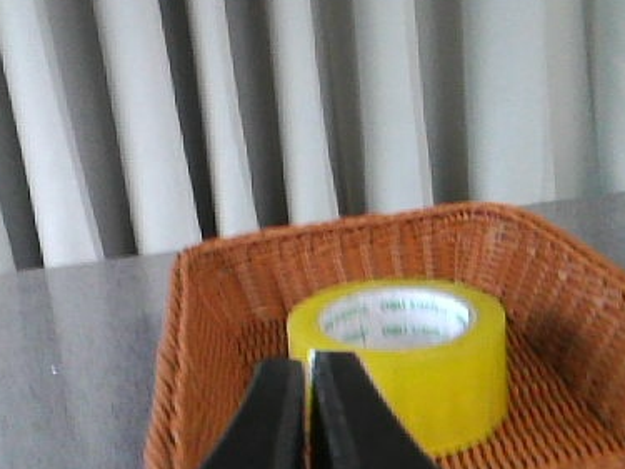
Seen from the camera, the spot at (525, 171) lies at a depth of 31.4 inches.
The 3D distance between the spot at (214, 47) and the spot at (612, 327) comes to 17.7 inches.
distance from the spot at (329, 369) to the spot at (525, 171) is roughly 28.5 inches
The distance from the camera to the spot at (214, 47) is 28.7 inches.
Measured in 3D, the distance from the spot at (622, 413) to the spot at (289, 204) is 17.9 inches.
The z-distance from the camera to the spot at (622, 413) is 15.6 inches.
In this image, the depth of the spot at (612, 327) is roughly 16.5 inches.
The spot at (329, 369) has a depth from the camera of 4.2 inches.
